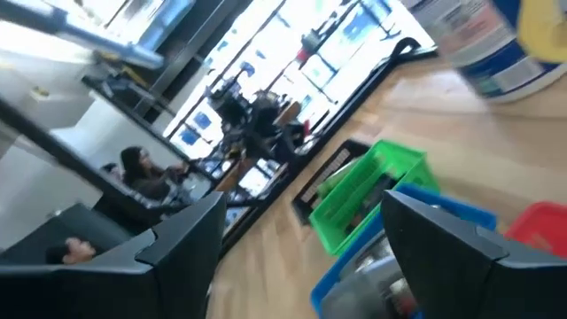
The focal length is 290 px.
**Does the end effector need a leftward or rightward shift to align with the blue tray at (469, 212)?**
right

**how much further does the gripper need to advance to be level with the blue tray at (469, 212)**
about 93 millimetres

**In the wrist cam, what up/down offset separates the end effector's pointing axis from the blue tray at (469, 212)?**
down 57 millimetres

